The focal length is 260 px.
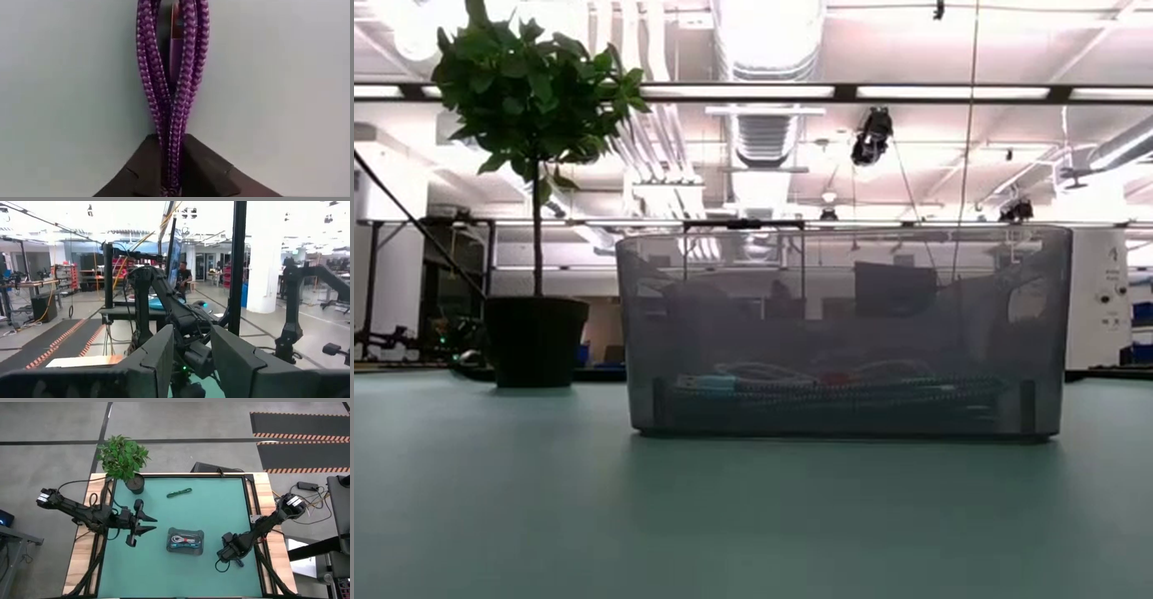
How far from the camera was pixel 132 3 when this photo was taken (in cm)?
10.1

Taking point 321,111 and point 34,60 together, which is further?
point 321,111

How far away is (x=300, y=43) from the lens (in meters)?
0.113

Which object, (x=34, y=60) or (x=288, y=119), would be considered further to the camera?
(x=288, y=119)

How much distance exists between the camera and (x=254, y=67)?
0.113 m

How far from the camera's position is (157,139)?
9.9 centimetres

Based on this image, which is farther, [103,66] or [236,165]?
[236,165]

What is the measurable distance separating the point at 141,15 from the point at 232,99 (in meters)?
0.053

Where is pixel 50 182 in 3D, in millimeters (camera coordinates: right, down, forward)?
(-58, 39, 114)

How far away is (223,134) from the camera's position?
4.72 inches

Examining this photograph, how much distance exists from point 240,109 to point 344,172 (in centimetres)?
6.5

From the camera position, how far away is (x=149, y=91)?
0.097 m

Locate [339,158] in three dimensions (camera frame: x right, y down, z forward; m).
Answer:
(0.079, 0.029, 0.132)

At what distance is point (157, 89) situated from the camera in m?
0.099

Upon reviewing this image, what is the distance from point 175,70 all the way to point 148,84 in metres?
0.011

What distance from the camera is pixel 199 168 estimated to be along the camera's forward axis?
7.5 centimetres

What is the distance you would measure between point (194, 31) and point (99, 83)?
0.044 m

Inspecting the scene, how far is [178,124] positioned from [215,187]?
1.37 inches

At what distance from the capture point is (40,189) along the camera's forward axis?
0.115m

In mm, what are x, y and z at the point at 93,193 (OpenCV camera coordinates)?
(-39, 45, 119)

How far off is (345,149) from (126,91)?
0.355ft
